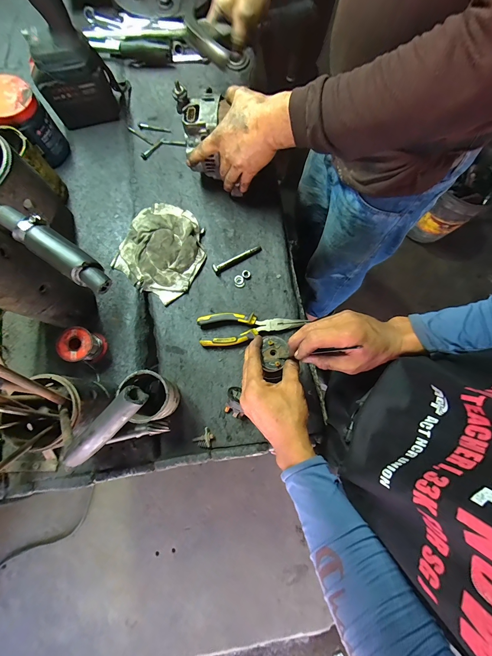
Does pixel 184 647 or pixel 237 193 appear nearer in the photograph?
pixel 237 193

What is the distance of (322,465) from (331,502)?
0.04m

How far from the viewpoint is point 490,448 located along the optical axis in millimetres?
210

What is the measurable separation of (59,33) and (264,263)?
49.7 cm

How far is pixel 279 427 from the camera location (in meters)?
0.36

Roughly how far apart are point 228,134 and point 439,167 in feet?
1.17

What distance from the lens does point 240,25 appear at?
492 millimetres

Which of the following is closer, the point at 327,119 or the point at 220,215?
the point at 327,119

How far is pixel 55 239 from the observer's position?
27.4 centimetres

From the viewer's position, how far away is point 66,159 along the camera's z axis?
0.57 meters

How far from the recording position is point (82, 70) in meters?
0.49

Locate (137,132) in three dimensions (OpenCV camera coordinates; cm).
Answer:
(-22.8, -40.9, 58.4)

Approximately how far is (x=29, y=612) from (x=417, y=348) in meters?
1.77

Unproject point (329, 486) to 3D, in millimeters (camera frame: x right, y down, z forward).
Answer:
(98, 186, 327)

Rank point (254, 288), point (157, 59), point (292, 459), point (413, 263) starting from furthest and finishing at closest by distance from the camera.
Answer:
point (413, 263) > point (157, 59) > point (254, 288) > point (292, 459)

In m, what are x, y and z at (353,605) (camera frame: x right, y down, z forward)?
(0.103, 0.266, 0.268)

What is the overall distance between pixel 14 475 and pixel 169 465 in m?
0.25

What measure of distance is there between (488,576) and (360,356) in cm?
21.2

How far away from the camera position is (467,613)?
0.580 ft

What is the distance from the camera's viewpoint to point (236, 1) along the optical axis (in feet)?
1.55

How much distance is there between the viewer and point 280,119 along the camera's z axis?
15.24 inches

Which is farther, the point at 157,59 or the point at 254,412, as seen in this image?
the point at 157,59

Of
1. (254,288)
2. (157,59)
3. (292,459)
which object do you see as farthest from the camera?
(157,59)
